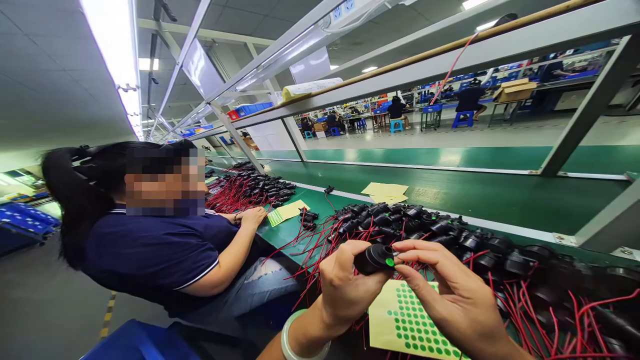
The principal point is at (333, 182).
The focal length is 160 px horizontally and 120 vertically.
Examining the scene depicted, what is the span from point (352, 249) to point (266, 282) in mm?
684

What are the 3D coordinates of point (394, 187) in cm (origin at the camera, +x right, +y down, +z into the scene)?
(28.1, 3.3, 72.2)

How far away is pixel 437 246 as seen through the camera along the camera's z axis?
0.573ft

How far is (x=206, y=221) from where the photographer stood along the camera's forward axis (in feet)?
1.888

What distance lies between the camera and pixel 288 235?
2.109 feet

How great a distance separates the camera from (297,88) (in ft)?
1.644

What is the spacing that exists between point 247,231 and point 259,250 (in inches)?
12.64

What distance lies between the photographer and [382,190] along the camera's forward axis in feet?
2.342

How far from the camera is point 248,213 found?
64.6cm

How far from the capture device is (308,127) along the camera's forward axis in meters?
6.791

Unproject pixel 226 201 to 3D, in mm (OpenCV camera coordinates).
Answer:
(-698, 174, 1020)

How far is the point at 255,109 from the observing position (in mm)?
868

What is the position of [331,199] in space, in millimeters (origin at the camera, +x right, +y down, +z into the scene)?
(-8, 117, 774)

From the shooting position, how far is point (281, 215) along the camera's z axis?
0.743 metres

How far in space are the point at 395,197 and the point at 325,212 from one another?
1.059 ft
